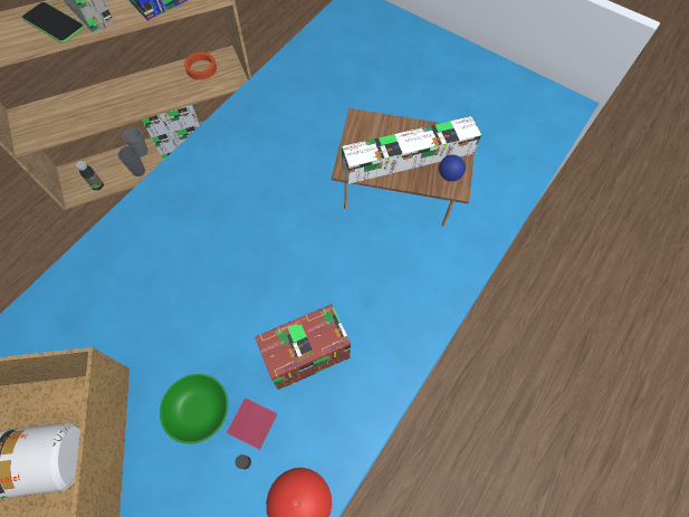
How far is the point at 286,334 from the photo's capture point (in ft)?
2.207

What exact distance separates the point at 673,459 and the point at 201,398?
1408mm

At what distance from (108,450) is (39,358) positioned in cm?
14.7

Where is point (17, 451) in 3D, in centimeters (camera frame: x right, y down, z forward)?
(-40.0, 23.6, 60.5)

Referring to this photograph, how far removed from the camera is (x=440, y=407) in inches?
58.01

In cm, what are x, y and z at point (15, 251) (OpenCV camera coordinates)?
(-112.0, -2.3, 168.4)

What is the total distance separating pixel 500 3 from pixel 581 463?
1.235m

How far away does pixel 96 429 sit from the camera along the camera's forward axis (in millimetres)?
612

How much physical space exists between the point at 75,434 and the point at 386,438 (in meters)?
0.418

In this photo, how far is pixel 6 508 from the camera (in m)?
0.651

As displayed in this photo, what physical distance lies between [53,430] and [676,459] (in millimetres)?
1587

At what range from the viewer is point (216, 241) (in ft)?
2.705

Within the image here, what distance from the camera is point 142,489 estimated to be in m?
0.664

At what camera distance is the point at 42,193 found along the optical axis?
5.850ft

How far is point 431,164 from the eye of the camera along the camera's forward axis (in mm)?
767

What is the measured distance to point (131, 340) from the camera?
2.467 ft

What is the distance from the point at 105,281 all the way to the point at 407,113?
614mm

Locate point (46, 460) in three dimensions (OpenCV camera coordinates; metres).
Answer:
(-0.362, 0.246, 0.601)
